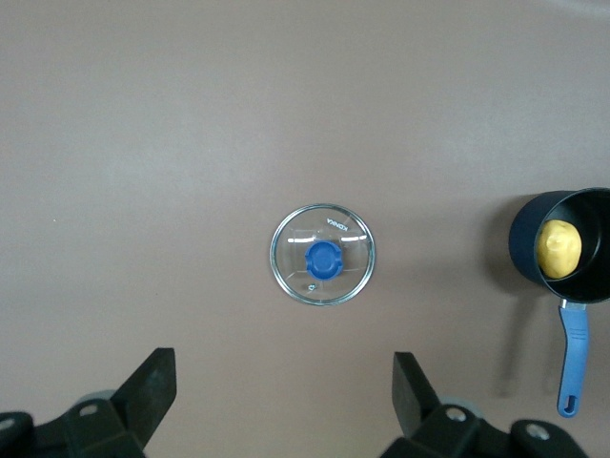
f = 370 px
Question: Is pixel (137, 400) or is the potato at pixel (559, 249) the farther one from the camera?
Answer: The potato at pixel (559, 249).

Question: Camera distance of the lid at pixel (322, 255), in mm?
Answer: 563 mm.

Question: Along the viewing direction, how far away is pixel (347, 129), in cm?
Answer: 59.2 cm.

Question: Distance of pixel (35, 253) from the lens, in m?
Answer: 0.619 m.

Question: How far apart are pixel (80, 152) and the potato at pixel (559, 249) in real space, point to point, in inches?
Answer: 30.1 in.

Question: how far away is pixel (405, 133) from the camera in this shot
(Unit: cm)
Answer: 59.2 cm.

